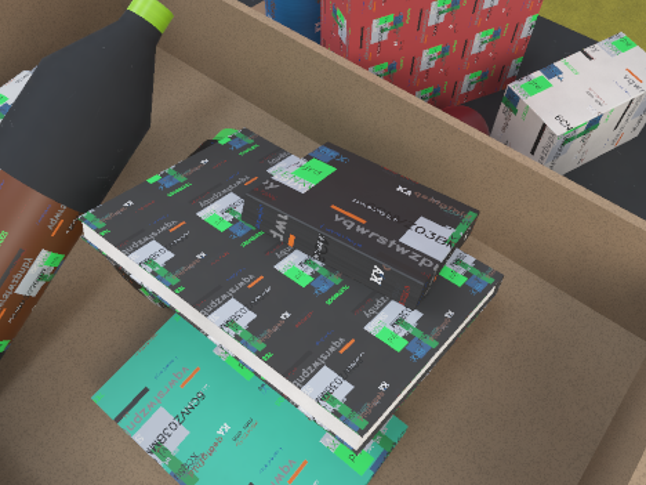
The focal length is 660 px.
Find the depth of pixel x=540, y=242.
I'd estimate 20.5 inches.

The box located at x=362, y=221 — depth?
About 16.5 inches from the camera.

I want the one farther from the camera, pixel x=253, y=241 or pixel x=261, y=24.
I think pixel x=261, y=24.

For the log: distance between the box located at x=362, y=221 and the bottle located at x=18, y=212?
8.9 inches

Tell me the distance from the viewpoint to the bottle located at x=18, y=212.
Looks like 17.0 inches.

